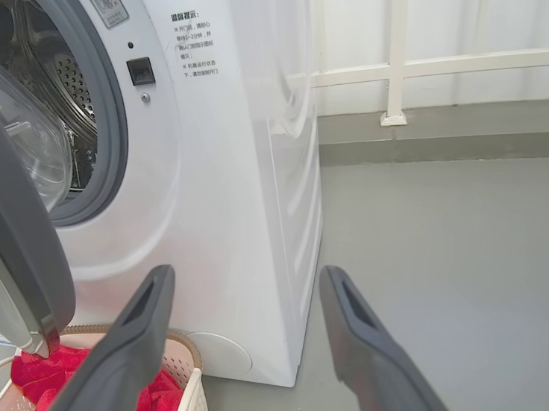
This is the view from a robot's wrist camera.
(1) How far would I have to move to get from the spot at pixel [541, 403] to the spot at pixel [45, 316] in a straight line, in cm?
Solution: 54.7
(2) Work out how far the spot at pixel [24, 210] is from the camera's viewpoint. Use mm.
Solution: 176
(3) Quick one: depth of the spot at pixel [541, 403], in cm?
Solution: 45.4
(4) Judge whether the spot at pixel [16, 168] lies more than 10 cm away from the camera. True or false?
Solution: True
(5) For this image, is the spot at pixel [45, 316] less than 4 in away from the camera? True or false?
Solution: False
